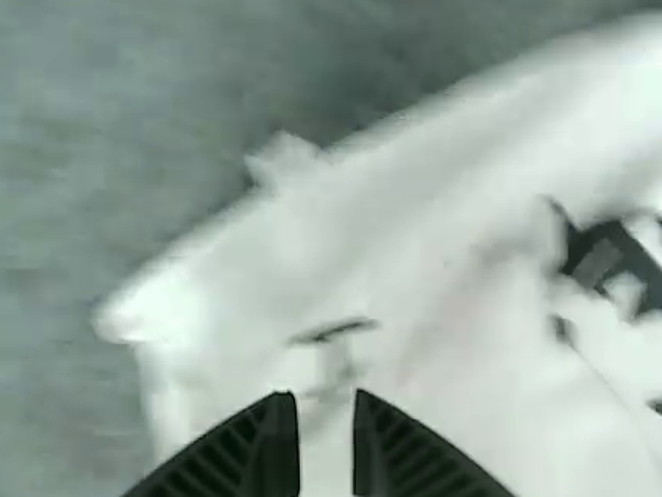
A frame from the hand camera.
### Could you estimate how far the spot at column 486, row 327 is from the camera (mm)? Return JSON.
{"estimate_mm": 186}

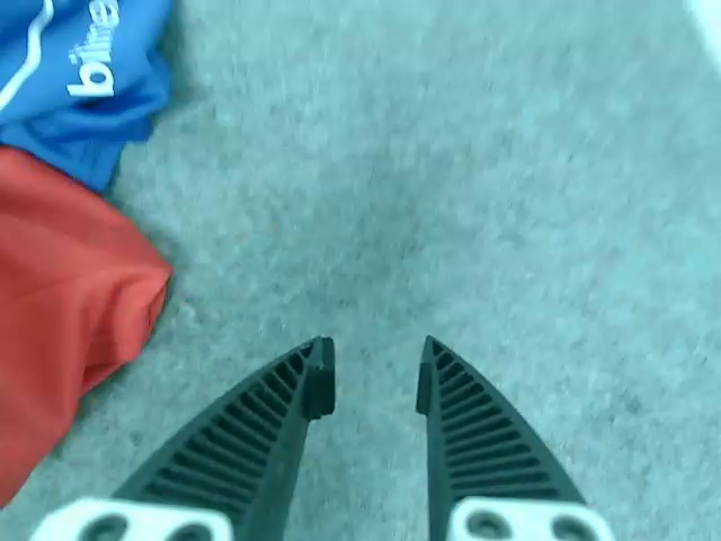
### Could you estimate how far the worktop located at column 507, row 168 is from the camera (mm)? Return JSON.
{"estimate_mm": 340}

